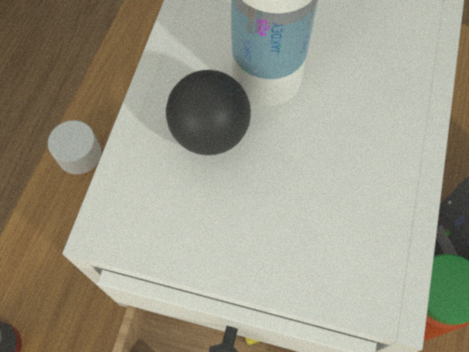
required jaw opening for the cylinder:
2 inches.
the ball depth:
15 inches.
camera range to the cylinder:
25 inches.
